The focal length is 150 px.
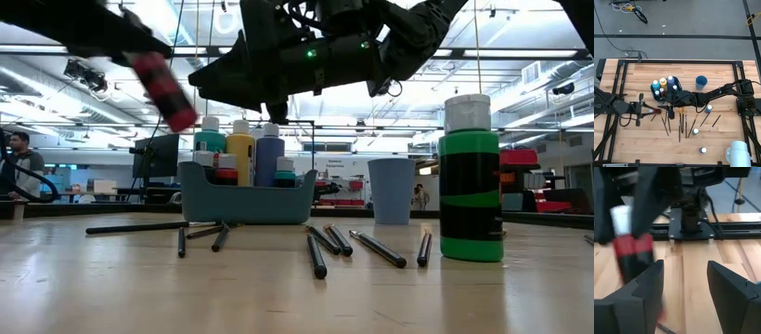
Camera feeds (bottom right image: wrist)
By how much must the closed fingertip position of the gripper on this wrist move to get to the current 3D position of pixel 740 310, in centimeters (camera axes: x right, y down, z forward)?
(1.9, 0.6, -4.5)

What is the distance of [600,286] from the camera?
30.4 cm

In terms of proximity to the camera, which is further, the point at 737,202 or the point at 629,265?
the point at 737,202

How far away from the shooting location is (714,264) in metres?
0.097

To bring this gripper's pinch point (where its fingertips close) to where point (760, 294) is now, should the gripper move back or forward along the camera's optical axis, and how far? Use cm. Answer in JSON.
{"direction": "back", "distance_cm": 4.7}

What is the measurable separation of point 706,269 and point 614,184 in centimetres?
25.0

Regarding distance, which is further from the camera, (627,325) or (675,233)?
(675,233)

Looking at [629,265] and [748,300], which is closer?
[748,300]

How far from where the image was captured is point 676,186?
0.493 feet

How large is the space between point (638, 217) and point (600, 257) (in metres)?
0.318

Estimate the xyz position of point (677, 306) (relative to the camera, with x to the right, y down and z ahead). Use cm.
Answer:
(0.0, 9.9, 26.3)

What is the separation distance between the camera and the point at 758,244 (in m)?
0.410

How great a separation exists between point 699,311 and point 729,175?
2.298 ft

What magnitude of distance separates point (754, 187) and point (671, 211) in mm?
4261

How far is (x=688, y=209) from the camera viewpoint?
39.3cm

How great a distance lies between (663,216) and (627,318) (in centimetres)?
53.9

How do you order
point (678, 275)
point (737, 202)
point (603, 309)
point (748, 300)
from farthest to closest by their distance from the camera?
point (737, 202) → point (678, 275) → point (748, 300) → point (603, 309)

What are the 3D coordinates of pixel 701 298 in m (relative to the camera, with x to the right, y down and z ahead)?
(0.045, 0.088, 0.278)

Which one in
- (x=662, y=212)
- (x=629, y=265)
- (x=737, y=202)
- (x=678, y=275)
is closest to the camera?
(x=629, y=265)

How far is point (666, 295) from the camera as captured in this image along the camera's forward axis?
283 mm

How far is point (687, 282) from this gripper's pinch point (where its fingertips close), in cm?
20.4

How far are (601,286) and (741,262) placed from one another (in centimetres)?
31.4

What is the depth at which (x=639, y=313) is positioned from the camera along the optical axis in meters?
0.055

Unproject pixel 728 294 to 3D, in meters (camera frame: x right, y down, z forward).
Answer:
(0.025, 0.022, 0.075)

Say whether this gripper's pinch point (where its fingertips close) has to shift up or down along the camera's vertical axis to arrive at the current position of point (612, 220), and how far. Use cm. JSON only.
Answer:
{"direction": "up", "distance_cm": 4.5}

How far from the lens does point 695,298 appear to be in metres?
0.278

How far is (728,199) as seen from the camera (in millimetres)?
3281
